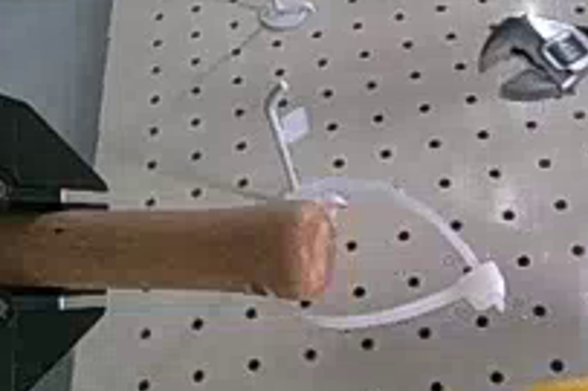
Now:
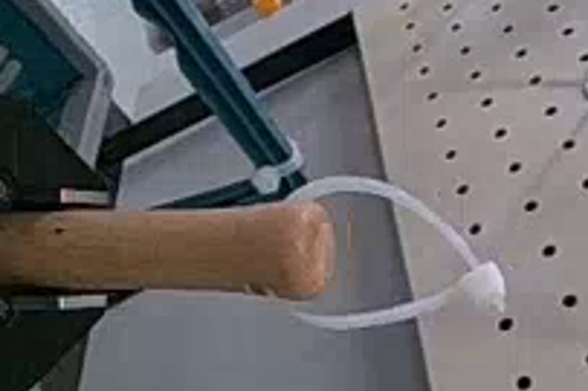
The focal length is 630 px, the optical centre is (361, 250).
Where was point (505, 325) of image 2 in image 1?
[153, 167]
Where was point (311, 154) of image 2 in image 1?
[63, 21]
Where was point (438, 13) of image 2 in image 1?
out of view
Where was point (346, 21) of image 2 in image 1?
out of view
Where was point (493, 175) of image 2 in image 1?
[180, 64]
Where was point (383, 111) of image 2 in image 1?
out of view
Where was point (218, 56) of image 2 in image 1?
out of view
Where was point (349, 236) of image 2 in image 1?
[76, 93]
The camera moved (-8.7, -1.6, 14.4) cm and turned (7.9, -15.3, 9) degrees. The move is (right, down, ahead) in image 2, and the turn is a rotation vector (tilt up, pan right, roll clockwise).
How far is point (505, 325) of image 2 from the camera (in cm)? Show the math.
In image 1: (153, 167)
Lens distortion: small
Without the rotation = (153, 167) rotated by (-7.9, 15.3, -9) degrees = (325, 275)
Shift in x = 325 − 505 = -180 px
Pixels from centre = 325 − 361 = -36 px
Depth = (focal length × move right − pixels from centre × move ahead) ÷ shift = (630 × (-8.7) − (-36) × 14.4) ÷ (-180) = (-5481 − (-518.4)) ÷ (-180) = -4962.6 ÷ (-180) = 27.6 cm
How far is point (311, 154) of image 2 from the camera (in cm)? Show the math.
In image 1: (63, 21)
Lens distortion: small
Without the rotation = (63, 21) rotated by (-7.9, 15.3, -9) degrees = (234, 161)
Shift in x = 234 − 311 = -77 px
Pixels from centre = 234 − 361 = -127 px
Depth = (focal length × move right − pixels from centre × move ahead) ÷ shift = (630 × (-8.7) − (-127) × 14.4) ÷ (-77) = (-5481 − (-1828.8)) ÷ (-77) = -3652.2 ÷ (-77) = 47.4 cm
